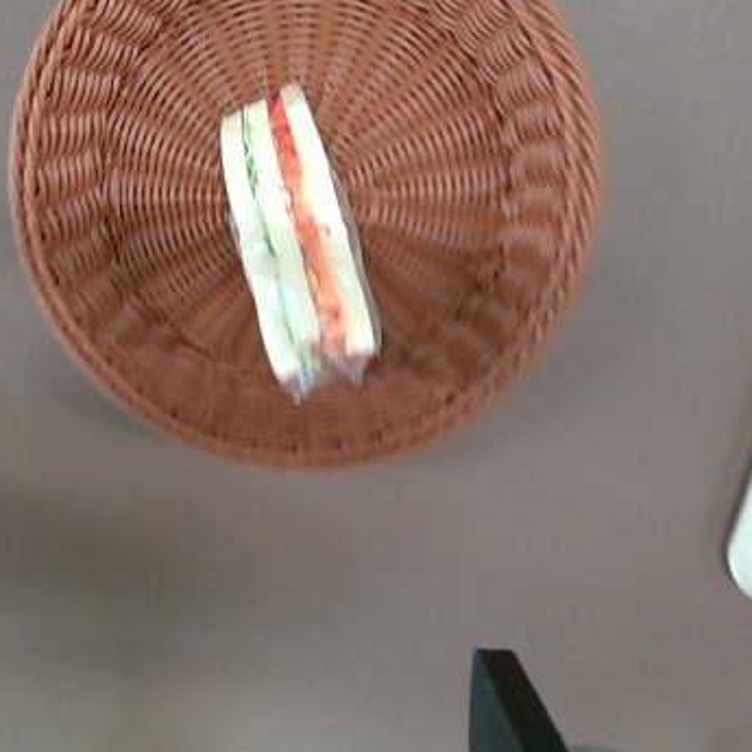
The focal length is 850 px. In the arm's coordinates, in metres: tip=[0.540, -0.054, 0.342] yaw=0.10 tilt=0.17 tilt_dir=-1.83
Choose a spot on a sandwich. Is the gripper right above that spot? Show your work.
Sandwich: at (299, 245)
Where the gripper would land: (290, 348)
Offset right in the picture ~ 0.002 m
Offset up in the picture ~ 0.041 m
Picture right, in the arm's axes = (cos(yaw), sin(yaw)) = (cos(0.10), sin(0.10)) = (0.995, 0.100)
Picture up, in the arm's axes = (-sin(yaw), cos(yaw)) = (-0.100, 0.995)
Move = offset right * picture right + offset up * picture up = 0.002 * (0.995, 0.100) + 0.041 * (-0.100, 0.995) = (-0.002, 0.041) m
Target = tip + move = (0.540, -0.054) + (-0.002, 0.041) = (0.538, -0.013) m
Length of the move = sqrt((-0.002)**2 + 0.041**2) = 0.041 m
Lined up (within 0.02 m)? 0.041 >= 0.02, so no
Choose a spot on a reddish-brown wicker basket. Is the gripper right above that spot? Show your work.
Reddish-brown wicker basket: at (90, 138)
Where the gripper would land: (290, 348)
Offset right in the picture ~ -0.113 m
Offset up in the picture ~ 0.087 m
Picture right, in the arm's axes = (cos(yaw), sin(yaw)) = (cos(0.10), sin(0.10)) = (0.995, 0.100)
Picture up, in the arm's axes = (-sin(yaw), cos(yaw)) = (-0.100, 0.995)
Move = offset right * picture right + offset up * picture up = -0.113 * (0.995, 0.100) + 0.087 * (-0.100, 0.995) = (-0.121, 0.075) m
Target = tip + move = (0.540, -0.054) + (-0.121, 0.075) = (0.419, 0.021) m
Length of the move = sqrt((-0.121)**2 + 0.075**2) = 0.142 m
Lined up (within 0.02 m)? 0.142 >= 0.02, so no
